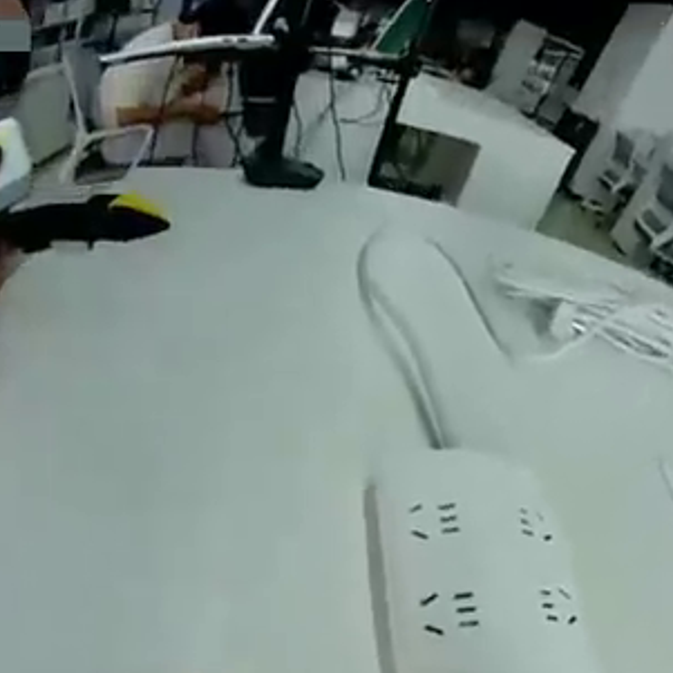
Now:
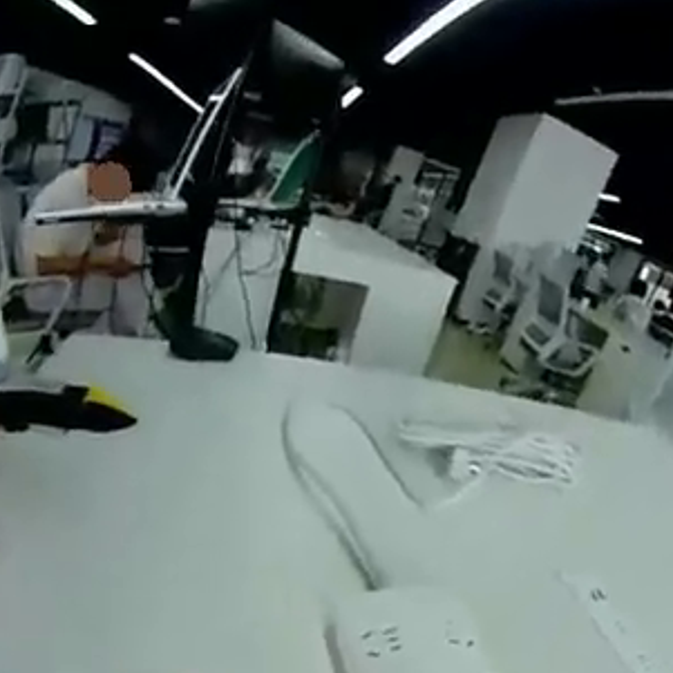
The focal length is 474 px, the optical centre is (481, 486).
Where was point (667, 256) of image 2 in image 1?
out of view
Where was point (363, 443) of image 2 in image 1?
[452, 283]
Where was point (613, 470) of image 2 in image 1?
out of view
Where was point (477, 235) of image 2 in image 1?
[599, 114]
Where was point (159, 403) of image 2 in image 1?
[223, 226]
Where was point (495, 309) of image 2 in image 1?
[611, 190]
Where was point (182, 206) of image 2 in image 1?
[267, 40]
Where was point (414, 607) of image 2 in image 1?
[484, 478]
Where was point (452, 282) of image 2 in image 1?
[569, 153]
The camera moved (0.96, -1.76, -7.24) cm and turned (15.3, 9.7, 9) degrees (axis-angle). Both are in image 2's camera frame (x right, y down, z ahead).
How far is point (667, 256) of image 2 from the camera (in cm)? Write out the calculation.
Same point in image 1: out of view, so can't triangulate
Depth ≈ 472.6 cm
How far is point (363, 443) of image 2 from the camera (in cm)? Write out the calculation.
Same point in image 1: (452, 283)
Lens distortion: too large to triangulate
Depth ≈ 51.7 cm
